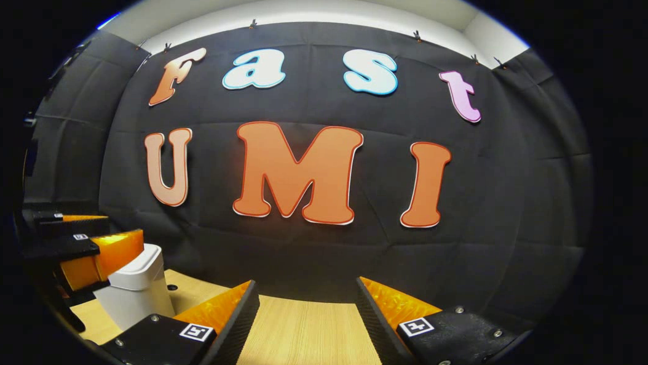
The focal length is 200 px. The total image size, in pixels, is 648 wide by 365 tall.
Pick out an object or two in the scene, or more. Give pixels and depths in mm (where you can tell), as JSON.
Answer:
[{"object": "black cloth wall", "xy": [298, 247], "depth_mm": 542}, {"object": "wooden table", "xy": [304, 338], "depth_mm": 377}, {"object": "white garbage bin", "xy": [135, 284]}]

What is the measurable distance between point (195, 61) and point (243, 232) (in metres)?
0.834

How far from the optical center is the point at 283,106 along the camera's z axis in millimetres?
526

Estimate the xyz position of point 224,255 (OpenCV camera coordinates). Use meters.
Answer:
(-0.325, 0.272, 0.552)

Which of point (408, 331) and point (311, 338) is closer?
point (408, 331)

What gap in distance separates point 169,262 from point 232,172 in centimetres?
56.0

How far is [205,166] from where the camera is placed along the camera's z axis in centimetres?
51.8

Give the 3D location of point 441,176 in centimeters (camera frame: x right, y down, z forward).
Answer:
(35.9, -2.6, 52.8)

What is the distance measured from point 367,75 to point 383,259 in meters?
0.654

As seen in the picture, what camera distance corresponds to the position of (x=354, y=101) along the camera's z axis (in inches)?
20.77

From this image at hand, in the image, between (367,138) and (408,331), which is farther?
(367,138)

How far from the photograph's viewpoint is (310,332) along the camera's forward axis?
1.343 feet

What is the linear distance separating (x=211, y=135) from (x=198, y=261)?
20.25 inches

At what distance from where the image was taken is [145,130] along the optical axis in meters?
0.528

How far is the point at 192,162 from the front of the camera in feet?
1.700

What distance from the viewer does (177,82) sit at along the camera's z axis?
54.6 cm

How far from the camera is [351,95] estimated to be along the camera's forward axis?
0.529 meters

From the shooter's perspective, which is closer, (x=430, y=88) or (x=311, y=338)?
(x=311, y=338)
